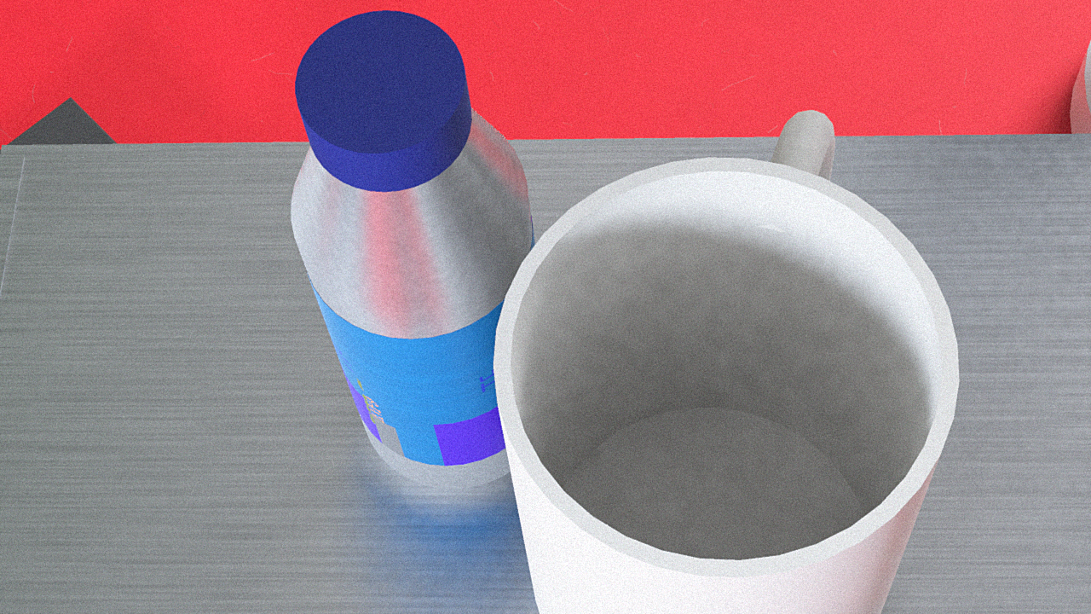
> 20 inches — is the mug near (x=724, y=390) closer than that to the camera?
Yes.
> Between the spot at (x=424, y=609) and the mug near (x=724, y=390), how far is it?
That's roughly 3 inches.
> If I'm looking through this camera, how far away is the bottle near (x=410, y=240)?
Roughly 13 inches.
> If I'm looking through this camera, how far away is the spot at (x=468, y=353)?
Roughly 14 inches.
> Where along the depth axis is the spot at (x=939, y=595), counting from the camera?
16 inches, roughly.
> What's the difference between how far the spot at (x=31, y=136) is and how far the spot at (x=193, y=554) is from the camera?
10 inches farther.
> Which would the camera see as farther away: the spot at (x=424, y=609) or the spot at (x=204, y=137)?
The spot at (x=204, y=137) is further away.
